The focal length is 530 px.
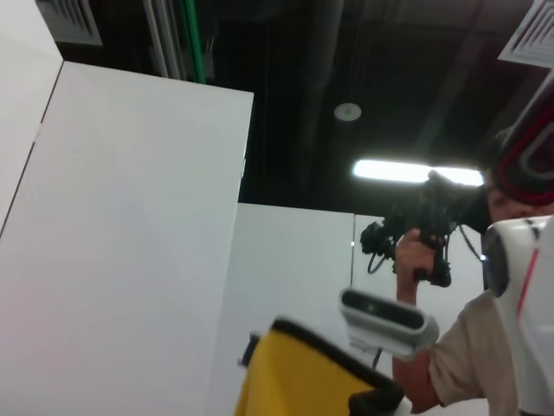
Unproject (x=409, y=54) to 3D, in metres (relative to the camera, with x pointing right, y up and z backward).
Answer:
(0.881, 1.005, -3.409)

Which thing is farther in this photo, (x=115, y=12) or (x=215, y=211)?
(x=115, y=12)

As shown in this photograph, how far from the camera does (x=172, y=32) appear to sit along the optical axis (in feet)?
8.837

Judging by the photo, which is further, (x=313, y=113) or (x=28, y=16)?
(x=313, y=113)

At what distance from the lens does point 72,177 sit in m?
0.972

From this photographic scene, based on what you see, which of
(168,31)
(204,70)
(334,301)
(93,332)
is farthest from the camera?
(204,70)

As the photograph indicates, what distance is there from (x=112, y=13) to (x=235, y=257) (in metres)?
1.815

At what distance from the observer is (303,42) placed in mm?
3149

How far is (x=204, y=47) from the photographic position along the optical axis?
10.099ft

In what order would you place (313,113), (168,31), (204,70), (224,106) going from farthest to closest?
(313,113) → (204,70) → (168,31) → (224,106)

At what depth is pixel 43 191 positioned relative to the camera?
95.2cm

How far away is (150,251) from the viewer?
0.931m

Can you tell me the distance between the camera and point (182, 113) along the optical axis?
3.493 feet

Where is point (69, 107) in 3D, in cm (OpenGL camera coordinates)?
(-39.3, 20.2, -103.5)

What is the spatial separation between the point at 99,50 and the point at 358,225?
2.105 metres

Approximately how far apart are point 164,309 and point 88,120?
0.407 m

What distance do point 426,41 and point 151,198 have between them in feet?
9.023

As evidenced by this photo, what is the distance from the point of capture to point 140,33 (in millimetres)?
2866

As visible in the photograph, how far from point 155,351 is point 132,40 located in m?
2.442

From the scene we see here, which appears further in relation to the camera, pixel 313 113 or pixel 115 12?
pixel 313 113

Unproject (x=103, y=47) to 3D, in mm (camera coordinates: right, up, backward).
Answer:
(-954, 928, -3018)

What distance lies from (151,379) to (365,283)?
841mm

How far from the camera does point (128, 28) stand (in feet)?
9.348
